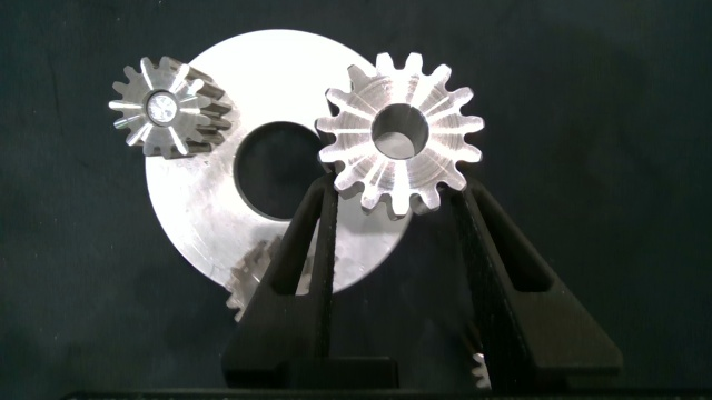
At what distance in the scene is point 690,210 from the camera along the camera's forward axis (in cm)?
19.6

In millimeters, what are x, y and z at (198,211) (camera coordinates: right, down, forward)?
(-80, 5, 177)

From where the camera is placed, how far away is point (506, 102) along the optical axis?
183 mm

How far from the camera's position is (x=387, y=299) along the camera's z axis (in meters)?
0.200

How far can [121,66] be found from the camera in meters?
0.176

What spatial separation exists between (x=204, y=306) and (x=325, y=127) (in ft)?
0.471

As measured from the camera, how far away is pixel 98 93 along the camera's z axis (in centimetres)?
17.7

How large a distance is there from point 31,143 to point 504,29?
0.243 meters

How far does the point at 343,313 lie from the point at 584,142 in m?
0.158

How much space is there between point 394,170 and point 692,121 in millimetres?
189

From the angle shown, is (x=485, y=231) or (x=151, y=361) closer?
(x=485, y=231)

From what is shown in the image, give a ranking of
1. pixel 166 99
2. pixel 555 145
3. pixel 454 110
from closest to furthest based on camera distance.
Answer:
pixel 454 110
pixel 166 99
pixel 555 145

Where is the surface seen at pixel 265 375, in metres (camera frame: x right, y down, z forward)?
(-0.017, 0.030, 0.063)

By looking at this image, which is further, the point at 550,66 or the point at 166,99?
the point at 550,66

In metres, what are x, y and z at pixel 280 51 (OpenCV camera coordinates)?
(-0.036, -0.068, 0.164)

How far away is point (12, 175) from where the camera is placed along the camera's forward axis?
0.183 m

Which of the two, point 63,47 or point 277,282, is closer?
point 277,282

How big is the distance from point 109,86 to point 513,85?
0.201 metres

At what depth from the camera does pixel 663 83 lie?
184 millimetres

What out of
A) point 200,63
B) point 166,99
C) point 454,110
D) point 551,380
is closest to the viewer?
point 551,380

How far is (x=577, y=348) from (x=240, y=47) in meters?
0.166

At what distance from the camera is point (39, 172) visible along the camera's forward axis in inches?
7.20

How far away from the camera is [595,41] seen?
0.179 m
